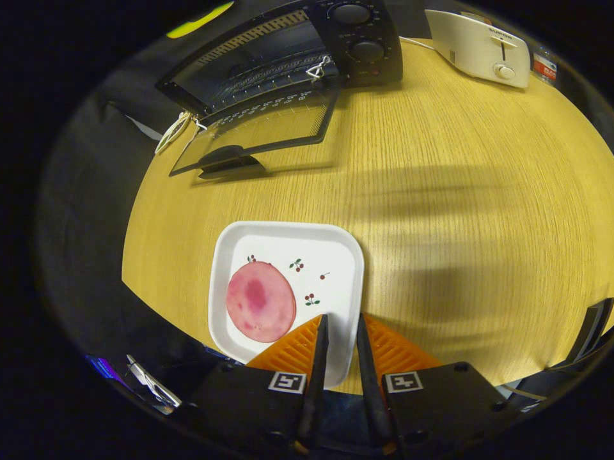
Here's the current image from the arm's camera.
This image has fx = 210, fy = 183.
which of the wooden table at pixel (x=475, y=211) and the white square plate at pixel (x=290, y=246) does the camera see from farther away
The farther one is the white square plate.

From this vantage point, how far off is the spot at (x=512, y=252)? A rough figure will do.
Maybe 10 cm.

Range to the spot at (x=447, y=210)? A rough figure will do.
Roughly 13 cm.

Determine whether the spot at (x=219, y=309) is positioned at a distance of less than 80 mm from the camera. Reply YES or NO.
NO.

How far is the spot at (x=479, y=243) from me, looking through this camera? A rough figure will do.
Somewhere near 12 cm.

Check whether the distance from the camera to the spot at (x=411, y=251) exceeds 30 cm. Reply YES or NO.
NO.

